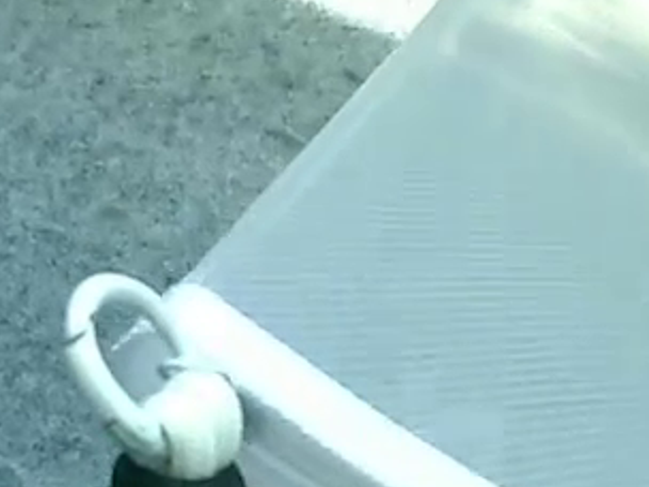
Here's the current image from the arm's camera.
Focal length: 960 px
| point <26, 411>/the pouch near <165, 421> farther from lens | Point <26, 411>. |
| nearer of point <208, 464> and point <112, 142> | Point <208, 464>. |
| depth to point <182, 370> | 11.7 cm. |
| line length the pouch near <165, 421> to point <182, 370> | 1.0 cm. |
